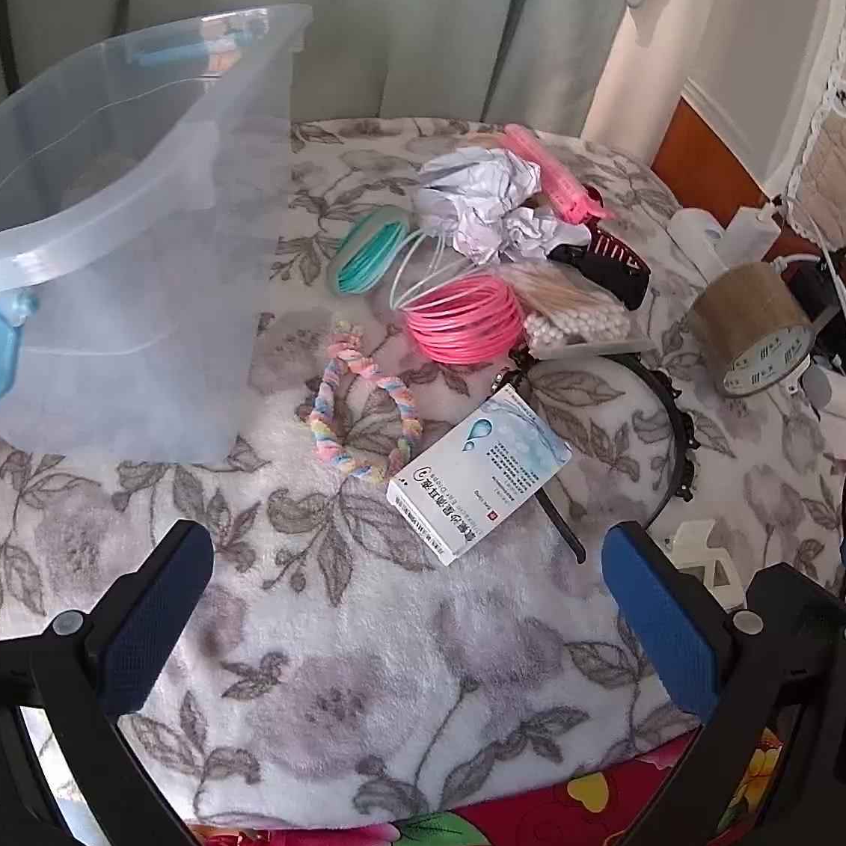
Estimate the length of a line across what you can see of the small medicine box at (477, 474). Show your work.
Physical span ≈ 4.5 cm
Endpoints: (444, 435), (511, 513)
Apparent span = sqrt((511 - 444)^2 + (513 - 435)^2) = 103 px
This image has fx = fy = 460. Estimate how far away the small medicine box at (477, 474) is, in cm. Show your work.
Distance = focal length * physical span / apparent span = 460 * 4.5 / 103 = 20.1 cm
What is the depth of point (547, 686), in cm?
16.8
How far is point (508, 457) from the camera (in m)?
0.19
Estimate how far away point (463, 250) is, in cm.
27.8
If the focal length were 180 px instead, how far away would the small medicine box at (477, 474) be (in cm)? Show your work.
Distance = focal length * physical span / apparent span = 180 * 4.5 / 103 = 7.9 cm
